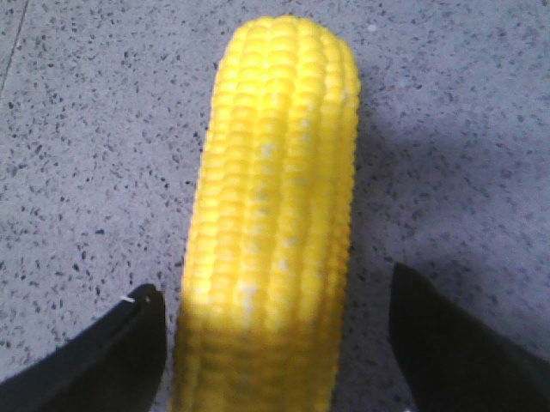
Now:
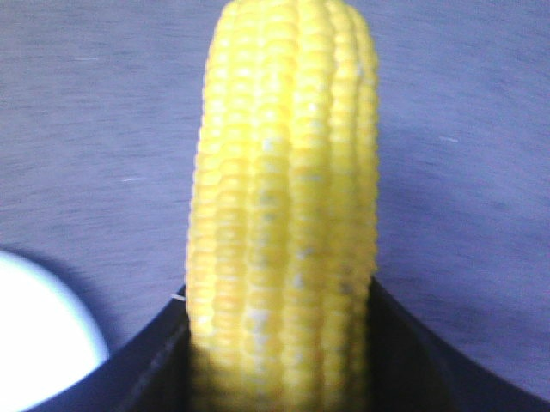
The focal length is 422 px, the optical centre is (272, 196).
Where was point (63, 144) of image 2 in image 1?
out of view
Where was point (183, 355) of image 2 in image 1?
on the gripper
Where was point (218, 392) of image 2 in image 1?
on the gripper
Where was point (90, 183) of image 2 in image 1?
out of view
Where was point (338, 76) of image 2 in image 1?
moved
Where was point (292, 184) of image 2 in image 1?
moved
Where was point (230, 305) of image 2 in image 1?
moved
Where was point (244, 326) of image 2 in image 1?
moved
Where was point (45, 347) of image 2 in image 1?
out of view
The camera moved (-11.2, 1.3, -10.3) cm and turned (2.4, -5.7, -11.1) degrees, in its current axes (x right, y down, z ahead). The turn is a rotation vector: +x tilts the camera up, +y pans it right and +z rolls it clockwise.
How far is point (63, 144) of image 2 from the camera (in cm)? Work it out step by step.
Match in image 1: out of view, so can't triangulate
Depth ≈ 27.5 cm
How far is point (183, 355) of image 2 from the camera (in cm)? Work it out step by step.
Match in image 1: it moves with the camera, so can't triangulate
Depth ≈ 7.8 cm
